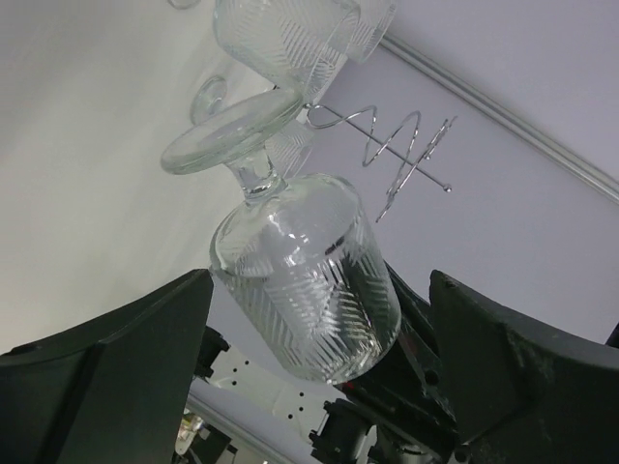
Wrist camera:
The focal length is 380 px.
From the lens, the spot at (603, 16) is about 56.7 centimeters away.
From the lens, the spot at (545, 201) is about 94.5 centimeters away.
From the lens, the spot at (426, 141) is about 94.5 centimeters away.
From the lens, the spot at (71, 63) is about 20.9 centimeters away.
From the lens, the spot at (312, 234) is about 13.7 centimeters away.
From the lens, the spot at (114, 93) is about 25.5 centimeters away.
